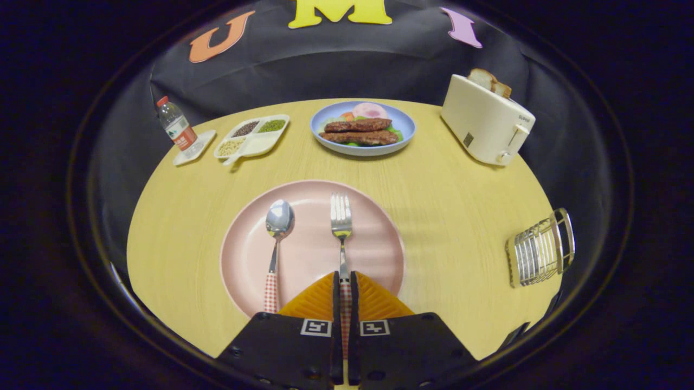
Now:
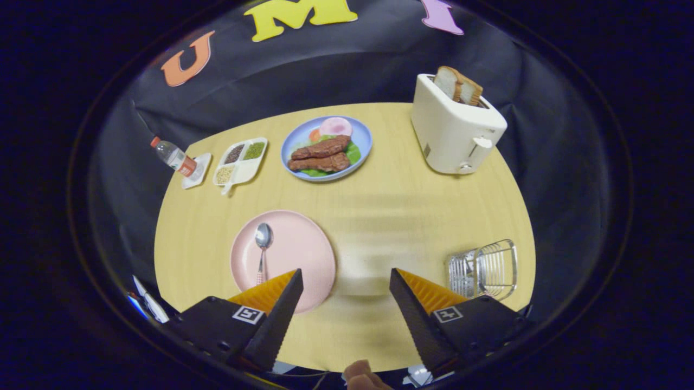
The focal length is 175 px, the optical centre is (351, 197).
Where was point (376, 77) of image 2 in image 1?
[401, 78]
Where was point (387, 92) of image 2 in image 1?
[409, 94]
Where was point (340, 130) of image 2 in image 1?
[375, 115]
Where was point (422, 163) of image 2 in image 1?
[462, 152]
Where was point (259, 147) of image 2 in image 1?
[279, 123]
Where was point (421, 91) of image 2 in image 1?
[457, 87]
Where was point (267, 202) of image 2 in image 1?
[287, 177]
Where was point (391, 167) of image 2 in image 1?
[434, 152]
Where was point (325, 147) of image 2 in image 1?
[367, 121]
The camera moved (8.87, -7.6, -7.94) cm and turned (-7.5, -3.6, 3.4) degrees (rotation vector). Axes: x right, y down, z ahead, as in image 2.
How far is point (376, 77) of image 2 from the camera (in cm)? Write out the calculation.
In image 1: (401, 78)
Lens distortion: too large to triangulate
Depth ≈ 45.9 cm
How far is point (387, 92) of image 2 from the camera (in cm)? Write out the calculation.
In image 1: (409, 94)
Lens distortion: too large to triangulate
Depth ≈ 52.3 cm
